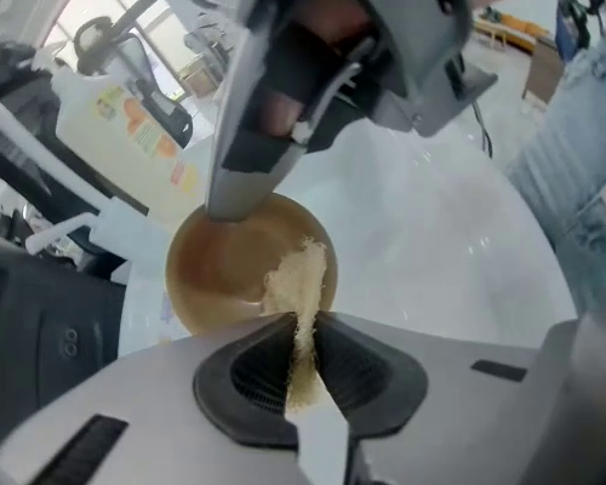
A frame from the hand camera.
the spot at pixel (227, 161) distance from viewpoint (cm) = 6.0
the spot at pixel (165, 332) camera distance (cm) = 18.1
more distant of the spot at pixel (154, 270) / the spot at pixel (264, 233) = spot at pixel (154, 270)
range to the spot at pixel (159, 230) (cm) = 19.4
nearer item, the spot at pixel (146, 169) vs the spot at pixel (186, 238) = spot at pixel (186, 238)
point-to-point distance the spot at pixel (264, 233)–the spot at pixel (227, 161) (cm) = 7.8
